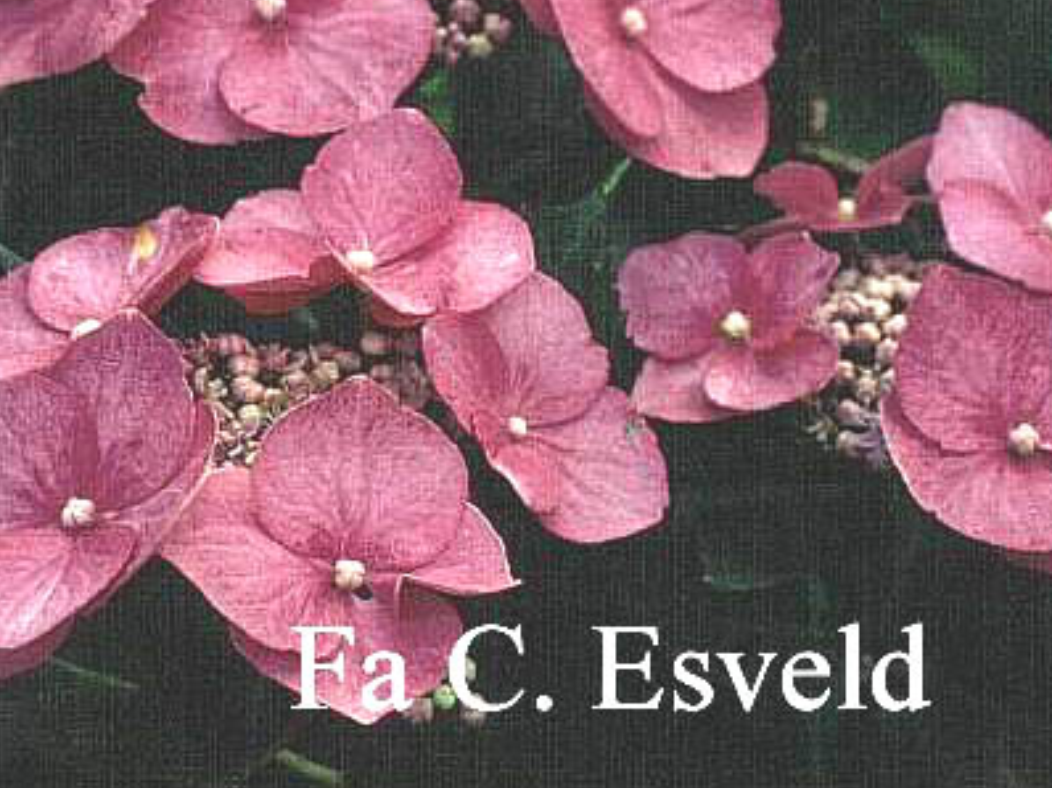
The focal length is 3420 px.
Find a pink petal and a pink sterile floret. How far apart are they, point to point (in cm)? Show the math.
Pink petal: pixel (371, 635), depth ≈ 45.0 cm
Pink sterile floret: pixel (54, 485), depth ≈ 45.7 cm
Difference in the image plane ≈ 4.7 cm
Depth difference = 45.7 - 45.0 = 0.7 cm
Total distance = √(difference in the image plane² + depth difference²) = √(4.7² + 0.7²) = 4.8 cm
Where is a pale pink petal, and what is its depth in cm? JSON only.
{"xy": [33, 580], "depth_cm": 44.7}
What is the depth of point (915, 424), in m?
0.48
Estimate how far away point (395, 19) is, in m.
0.51
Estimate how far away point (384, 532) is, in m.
0.45
